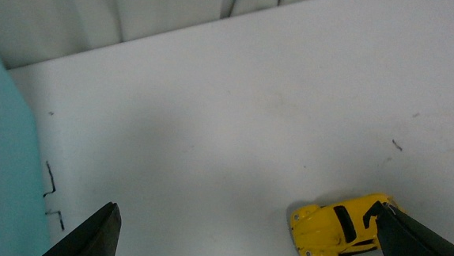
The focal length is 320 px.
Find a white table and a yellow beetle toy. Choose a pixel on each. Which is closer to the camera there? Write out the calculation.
White table: pixel (222, 102), depth ≈ 35.7 cm
Yellow beetle toy: pixel (334, 231), depth ≈ 25.6 cm
Compare the depths: 25.6 < 35.7
Answer: yellow beetle toy
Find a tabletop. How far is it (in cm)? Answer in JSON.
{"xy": [222, 126], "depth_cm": 34.1}
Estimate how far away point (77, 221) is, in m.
0.280
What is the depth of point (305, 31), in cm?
42.4
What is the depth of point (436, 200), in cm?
31.2
